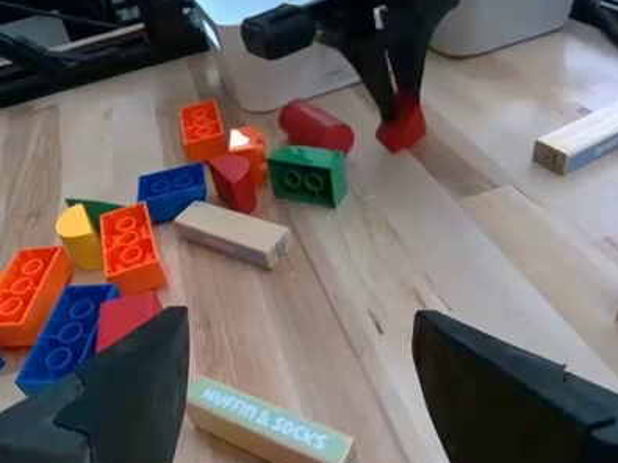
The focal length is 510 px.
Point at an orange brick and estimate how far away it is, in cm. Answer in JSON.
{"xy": [11, 318], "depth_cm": 28.1}
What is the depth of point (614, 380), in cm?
21.1
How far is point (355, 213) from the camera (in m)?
0.32
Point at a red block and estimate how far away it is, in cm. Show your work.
Location: (127, 310)
Endpoints: (99, 329), (154, 292)
Size in the image = sqrt((154 - 99)^2 + (329 - 292)^2) = 66 px
Real size ≈ 3.2 cm
Distance = focal length * real size / size in the image = 510 * 3.2 / 66 = 24.7 cm
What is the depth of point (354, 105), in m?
0.43
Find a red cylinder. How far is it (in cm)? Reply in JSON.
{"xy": [310, 127], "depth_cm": 36.3}
